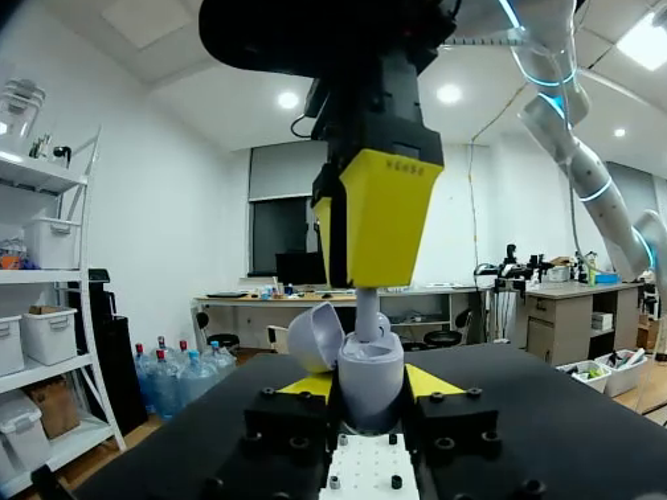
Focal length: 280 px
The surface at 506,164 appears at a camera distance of 100.5 in.
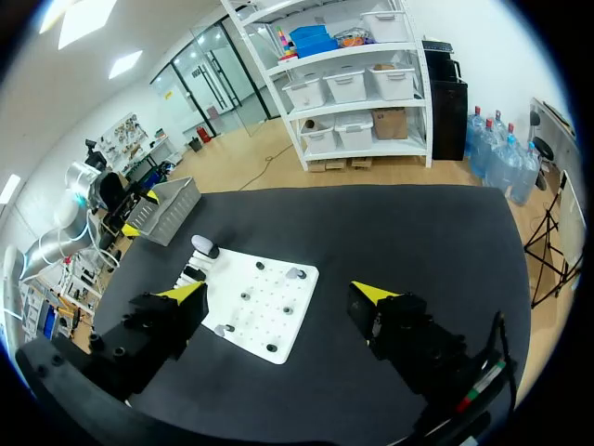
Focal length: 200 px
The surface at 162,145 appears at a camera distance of 147.8 in.
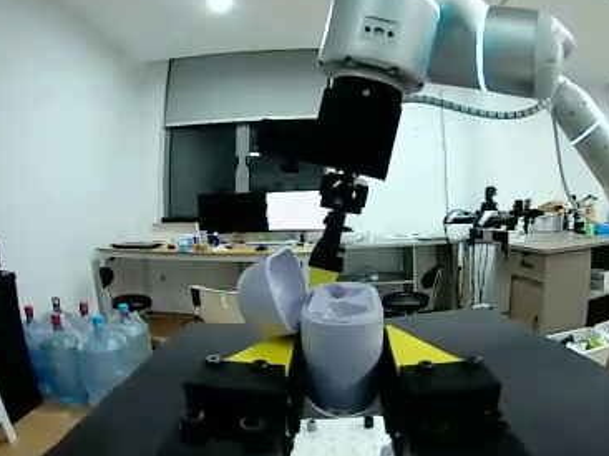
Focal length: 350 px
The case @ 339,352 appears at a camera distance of 4.0 in.
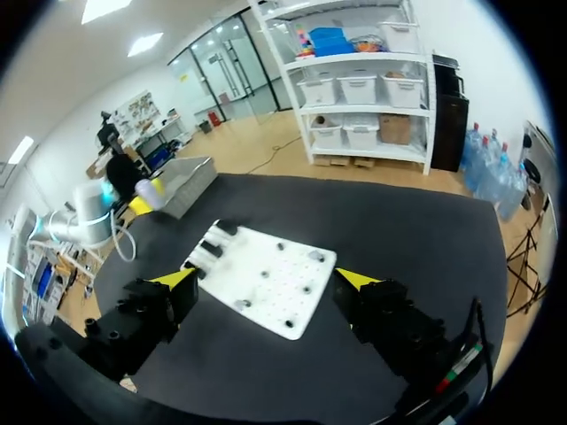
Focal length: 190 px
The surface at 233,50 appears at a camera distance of 86.8 in.
